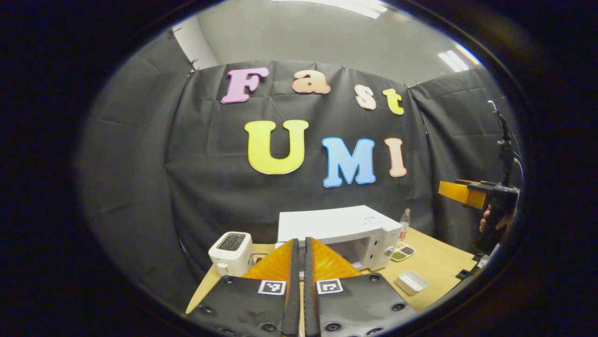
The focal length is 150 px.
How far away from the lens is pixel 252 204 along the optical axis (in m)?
0.736

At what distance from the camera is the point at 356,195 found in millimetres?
851

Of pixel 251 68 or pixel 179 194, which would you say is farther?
pixel 251 68

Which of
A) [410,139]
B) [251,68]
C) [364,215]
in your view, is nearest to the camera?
[364,215]

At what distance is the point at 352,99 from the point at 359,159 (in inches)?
19.19

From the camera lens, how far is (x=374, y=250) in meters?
0.444

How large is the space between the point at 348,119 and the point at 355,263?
3.002ft

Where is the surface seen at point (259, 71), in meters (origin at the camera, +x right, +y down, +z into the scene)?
(-0.279, -0.800, 0.792)

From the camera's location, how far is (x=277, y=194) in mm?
773

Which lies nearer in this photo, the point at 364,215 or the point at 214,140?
the point at 364,215

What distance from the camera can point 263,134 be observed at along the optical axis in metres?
0.777

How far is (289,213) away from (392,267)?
57.7 cm

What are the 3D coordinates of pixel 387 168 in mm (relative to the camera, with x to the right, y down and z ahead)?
(601, -26, 893)

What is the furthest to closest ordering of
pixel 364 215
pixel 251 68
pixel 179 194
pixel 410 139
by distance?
pixel 410 139 > pixel 251 68 > pixel 179 194 > pixel 364 215

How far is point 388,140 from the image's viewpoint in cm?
90.7

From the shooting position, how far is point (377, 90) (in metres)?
0.928

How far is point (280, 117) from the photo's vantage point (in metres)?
0.811

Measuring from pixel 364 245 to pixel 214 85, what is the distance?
51.07 inches

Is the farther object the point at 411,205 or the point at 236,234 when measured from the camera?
the point at 411,205

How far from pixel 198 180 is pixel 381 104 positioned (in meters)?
1.374

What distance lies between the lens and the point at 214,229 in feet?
2.273

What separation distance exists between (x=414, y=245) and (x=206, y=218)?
3.867 feet

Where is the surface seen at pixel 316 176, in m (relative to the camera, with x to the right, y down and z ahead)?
(0.100, 0.026, 0.823)
